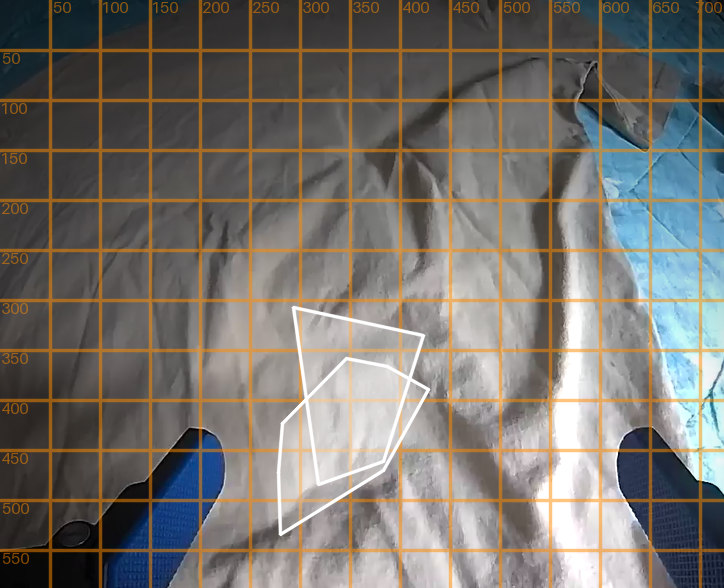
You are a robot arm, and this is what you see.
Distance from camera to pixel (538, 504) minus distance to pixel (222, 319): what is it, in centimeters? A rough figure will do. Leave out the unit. -6
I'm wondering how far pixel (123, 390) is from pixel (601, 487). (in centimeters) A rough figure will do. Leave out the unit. 20
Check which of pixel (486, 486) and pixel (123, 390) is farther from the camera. pixel (123, 390)
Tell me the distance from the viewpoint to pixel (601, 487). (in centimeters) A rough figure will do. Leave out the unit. 16
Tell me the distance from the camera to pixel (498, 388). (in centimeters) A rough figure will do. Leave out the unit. 19
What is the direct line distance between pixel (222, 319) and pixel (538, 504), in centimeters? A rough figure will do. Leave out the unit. 15
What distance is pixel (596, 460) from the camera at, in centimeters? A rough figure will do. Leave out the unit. 17
